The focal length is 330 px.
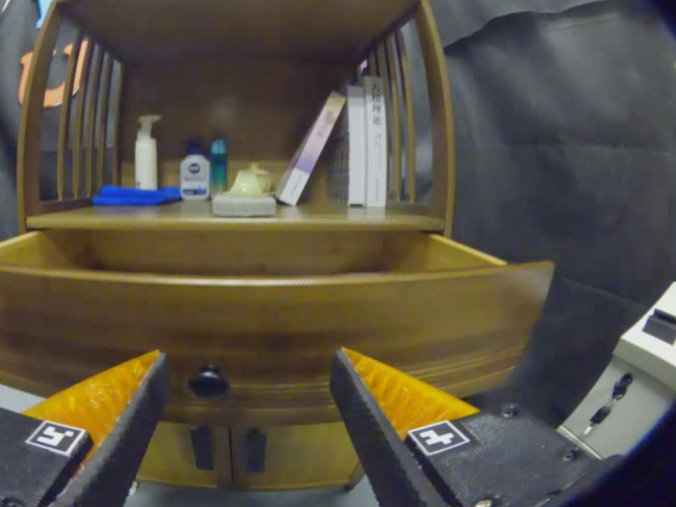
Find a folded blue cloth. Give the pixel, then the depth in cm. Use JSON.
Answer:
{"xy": [135, 196], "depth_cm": 47.5}

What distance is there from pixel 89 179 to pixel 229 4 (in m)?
0.43

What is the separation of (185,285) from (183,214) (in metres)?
0.25

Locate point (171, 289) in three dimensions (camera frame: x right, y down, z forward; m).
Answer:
(-0.088, 0.024, 0.158)

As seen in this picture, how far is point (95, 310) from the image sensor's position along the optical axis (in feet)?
0.49

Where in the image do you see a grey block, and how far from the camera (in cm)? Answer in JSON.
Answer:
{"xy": [245, 206], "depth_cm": 35.1}

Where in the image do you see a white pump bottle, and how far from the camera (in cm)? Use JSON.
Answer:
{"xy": [146, 152], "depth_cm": 51.4}

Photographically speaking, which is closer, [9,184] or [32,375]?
[32,375]

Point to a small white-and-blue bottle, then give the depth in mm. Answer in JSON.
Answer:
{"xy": [195, 174], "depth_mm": 591}

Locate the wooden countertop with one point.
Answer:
(408, 215)

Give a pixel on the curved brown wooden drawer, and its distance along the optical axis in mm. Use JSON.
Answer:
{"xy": [236, 319], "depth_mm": 174}

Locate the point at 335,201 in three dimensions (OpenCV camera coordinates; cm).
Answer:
(-0.2, -11.6, 63.3)

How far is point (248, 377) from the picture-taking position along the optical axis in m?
0.19

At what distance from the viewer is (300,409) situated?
0.20 m

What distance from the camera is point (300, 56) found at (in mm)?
581

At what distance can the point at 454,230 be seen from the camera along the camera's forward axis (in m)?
1.08

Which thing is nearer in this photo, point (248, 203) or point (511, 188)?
point (248, 203)

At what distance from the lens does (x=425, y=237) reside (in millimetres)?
411

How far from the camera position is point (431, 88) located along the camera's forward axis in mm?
382

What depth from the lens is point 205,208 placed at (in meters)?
0.45

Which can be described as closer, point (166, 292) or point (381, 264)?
point (166, 292)

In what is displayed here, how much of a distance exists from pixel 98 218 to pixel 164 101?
1.377 ft

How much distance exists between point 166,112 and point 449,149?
1.884 feet
